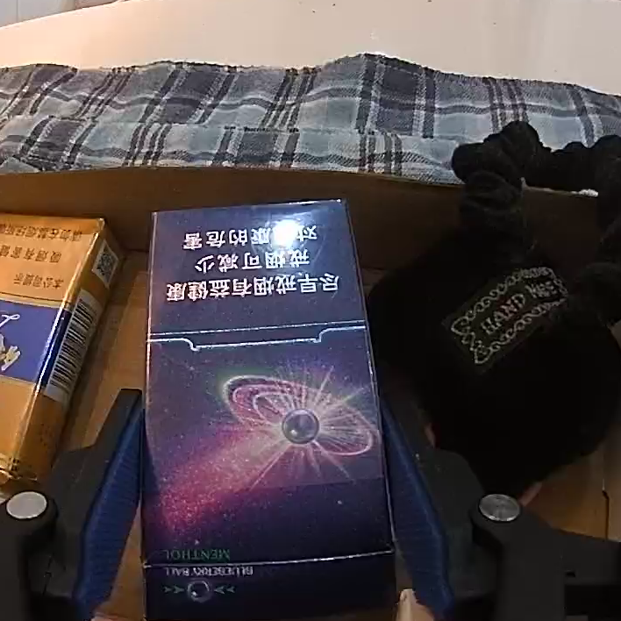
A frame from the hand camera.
the dark blue cigarette pack near (264, 380) physical width = 4.8 centimeters
the gold pack near (13, 345) depth (from camera) = 15.0 centimeters
depth at the cardboard box = 13.7 centimeters
the gold pack near (13, 345) to the cardboard box near (411, 204) straight line = 12.1 centimeters
